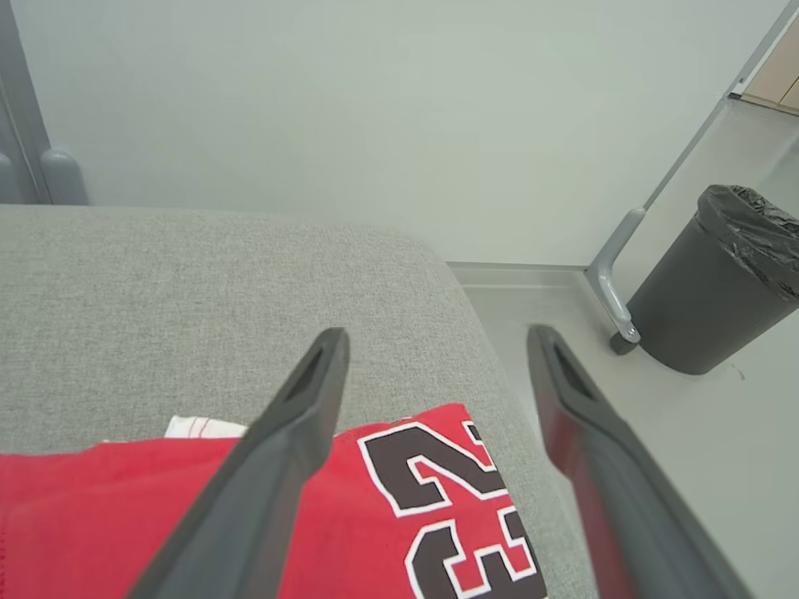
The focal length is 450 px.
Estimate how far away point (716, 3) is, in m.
0.628
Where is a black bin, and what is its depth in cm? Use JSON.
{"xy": [732, 278], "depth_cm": 79.6}
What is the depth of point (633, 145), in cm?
78.4
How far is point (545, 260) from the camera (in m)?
0.959
